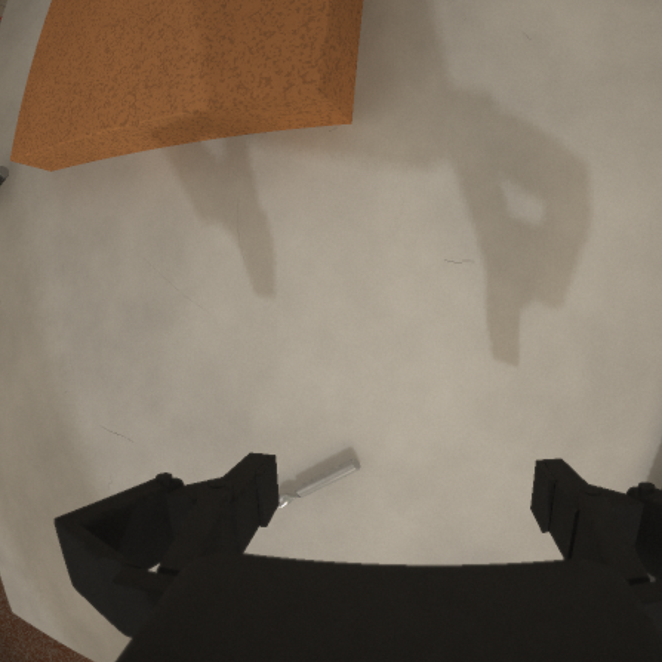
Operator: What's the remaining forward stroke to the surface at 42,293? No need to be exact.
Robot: 0.11 metres
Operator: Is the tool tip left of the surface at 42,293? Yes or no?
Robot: No
